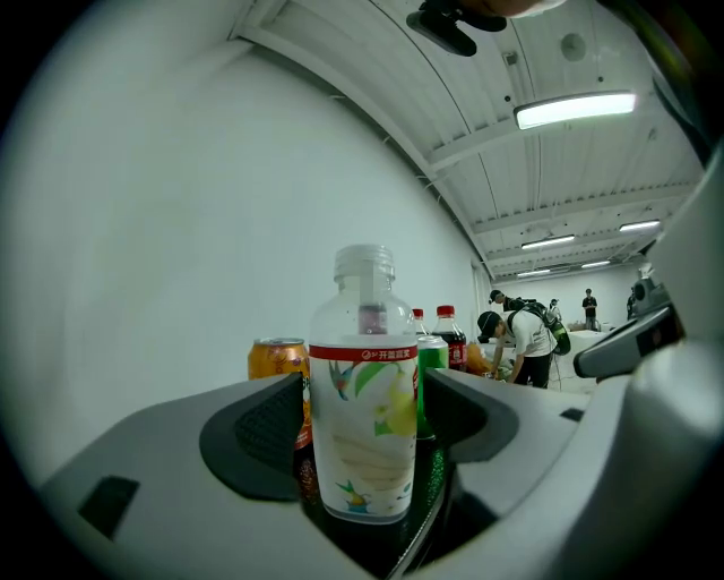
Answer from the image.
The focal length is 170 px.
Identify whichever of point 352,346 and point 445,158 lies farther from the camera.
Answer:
Point 445,158
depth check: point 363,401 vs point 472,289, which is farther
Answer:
Point 472,289
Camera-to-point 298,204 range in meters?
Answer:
0.625 metres
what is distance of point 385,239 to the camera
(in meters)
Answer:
1.016 metres
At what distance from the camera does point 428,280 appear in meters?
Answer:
1.384 metres
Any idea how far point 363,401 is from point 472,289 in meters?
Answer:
3.349 metres
